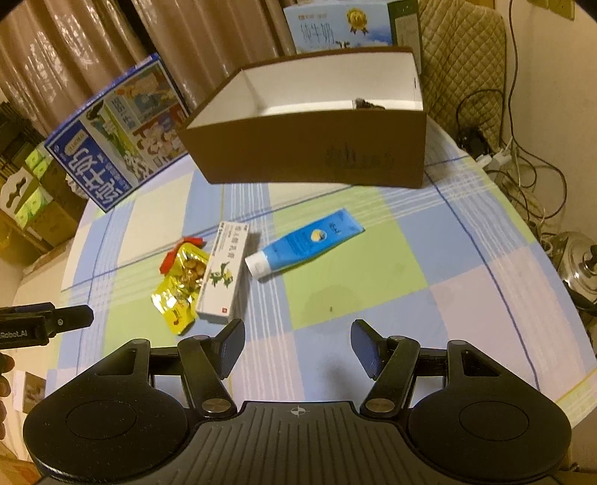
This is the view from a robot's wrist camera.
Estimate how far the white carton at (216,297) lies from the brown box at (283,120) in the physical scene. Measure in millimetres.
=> about 217 mm
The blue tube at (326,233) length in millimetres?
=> about 142 mm
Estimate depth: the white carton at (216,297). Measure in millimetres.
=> about 293 mm
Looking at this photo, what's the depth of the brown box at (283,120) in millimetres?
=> about 302 mm
